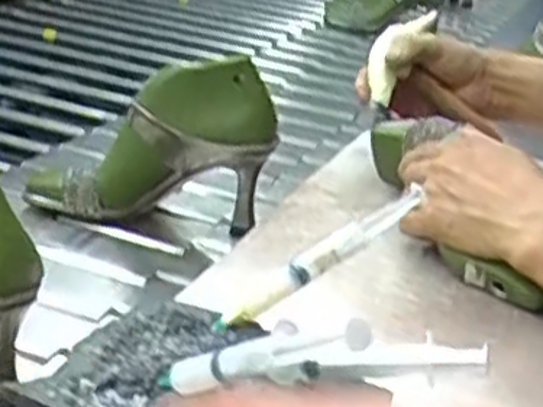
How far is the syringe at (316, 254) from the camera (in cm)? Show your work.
Endpoints: (217, 326), (422, 189)
True size ≈ 14.0 cm
Apparent size = √((422 − 217)² + (326 − 189)²) = 247 px
Focal length ≈ 950 px
Depth = focal length × true size ÷ apparent size = 950 × 14.0 ÷ 247 = 53.8 cm
